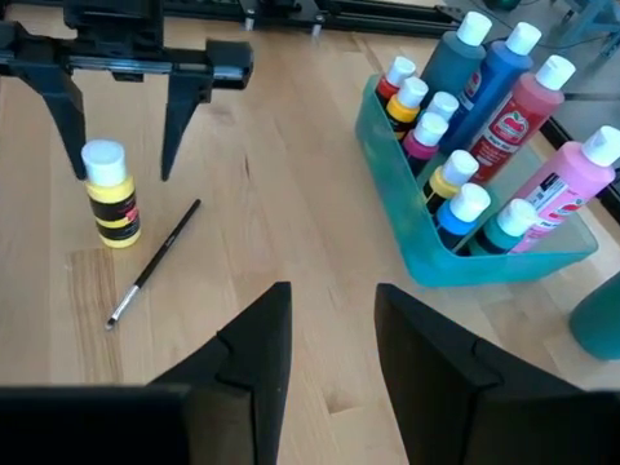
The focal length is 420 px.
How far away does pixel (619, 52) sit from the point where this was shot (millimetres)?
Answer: ~3408 mm
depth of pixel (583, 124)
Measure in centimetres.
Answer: ~255.2 cm
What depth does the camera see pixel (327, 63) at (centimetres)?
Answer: ~60.3 cm
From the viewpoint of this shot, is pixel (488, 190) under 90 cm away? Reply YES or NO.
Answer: YES
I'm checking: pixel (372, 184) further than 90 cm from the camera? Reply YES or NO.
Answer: NO
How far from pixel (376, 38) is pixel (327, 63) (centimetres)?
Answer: ~14.0 cm
